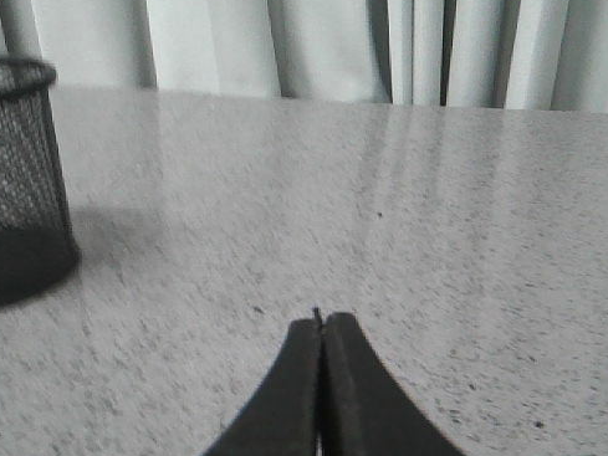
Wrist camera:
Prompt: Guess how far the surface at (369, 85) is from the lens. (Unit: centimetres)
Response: Estimated at 63.6 centimetres.

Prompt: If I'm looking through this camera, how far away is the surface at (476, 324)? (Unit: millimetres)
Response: About 274 millimetres from the camera.

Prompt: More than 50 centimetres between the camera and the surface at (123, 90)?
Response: yes

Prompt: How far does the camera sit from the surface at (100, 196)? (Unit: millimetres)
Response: Around 398 millimetres.

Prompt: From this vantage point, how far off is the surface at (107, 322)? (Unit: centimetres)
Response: 27.8 centimetres.

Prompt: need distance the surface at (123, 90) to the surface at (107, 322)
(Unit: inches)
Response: They're about 16.0 inches apart.

